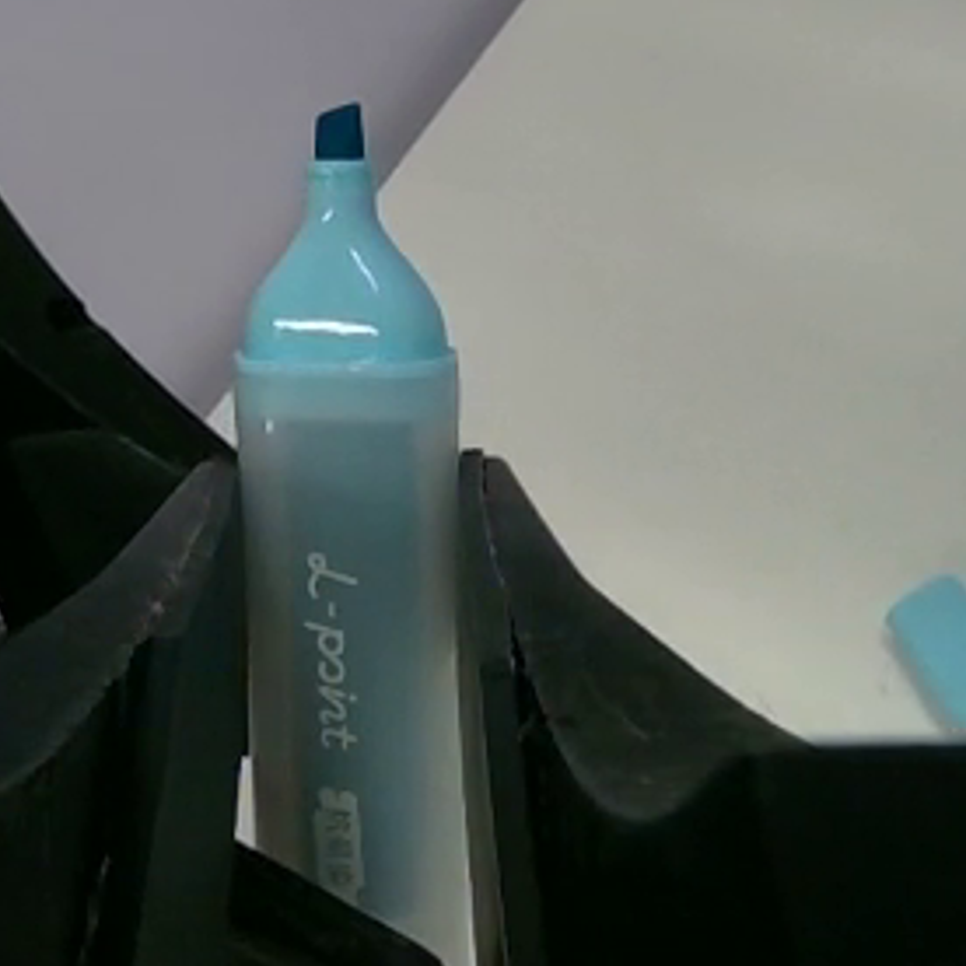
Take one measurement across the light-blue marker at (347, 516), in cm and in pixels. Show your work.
Physical span ≈ 8.4 cm
Endpoints: (342, 110), (353, 901)
Span in the image = √((353 - 342)² + (901 - 110)²) = 791 px
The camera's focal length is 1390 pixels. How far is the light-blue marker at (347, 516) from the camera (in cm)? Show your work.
Distance = focal length × physical span / span in the image = 1390 × 8.4 / 791 = 14.8 cm
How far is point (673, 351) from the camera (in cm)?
51.0
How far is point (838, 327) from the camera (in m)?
0.47
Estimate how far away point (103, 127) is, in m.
0.64
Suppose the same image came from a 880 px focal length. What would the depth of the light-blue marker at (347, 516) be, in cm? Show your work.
Distance = focal length × physical span / span in the image = 880 × 8.4 / 791 = 9.3 cm
